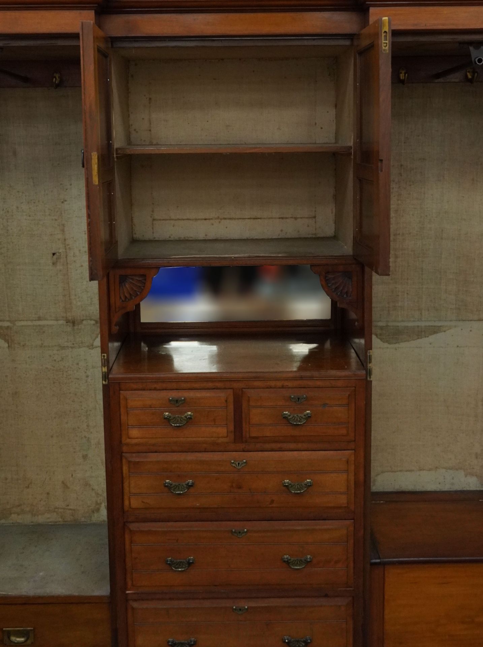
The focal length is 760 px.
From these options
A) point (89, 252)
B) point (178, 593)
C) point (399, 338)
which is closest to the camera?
point (89, 252)

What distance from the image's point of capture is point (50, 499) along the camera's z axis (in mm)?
3533

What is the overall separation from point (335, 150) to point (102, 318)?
3.39 ft

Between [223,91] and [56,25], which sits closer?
[56,25]

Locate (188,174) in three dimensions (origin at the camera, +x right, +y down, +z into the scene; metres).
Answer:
(-0.22, -0.63, 3.19)

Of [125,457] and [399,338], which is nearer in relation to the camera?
[125,457]

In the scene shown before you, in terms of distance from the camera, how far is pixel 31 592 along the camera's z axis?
2.94 metres

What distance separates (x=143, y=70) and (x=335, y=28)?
0.87 m

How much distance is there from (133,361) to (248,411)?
19.4 inches

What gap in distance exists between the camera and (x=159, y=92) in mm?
3125

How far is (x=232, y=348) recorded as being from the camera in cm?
304

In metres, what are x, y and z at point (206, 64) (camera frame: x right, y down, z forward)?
(-0.14, -1.06, 3.11)

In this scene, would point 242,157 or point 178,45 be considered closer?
point 178,45

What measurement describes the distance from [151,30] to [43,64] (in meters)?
0.71

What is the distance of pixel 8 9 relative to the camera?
2.50 metres

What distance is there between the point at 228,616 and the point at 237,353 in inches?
39.1

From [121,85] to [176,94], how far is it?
0.28m

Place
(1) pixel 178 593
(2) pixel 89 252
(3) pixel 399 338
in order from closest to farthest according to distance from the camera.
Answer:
(2) pixel 89 252 → (1) pixel 178 593 → (3) pixel 399 338

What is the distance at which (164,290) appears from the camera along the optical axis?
10.7 feet

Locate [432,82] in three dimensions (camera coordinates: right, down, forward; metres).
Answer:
(0.80, -1.01, 3.17)

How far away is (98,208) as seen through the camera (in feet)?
7.81

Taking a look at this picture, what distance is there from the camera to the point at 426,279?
3.39 metres

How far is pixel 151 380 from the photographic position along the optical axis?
2730 millimetres
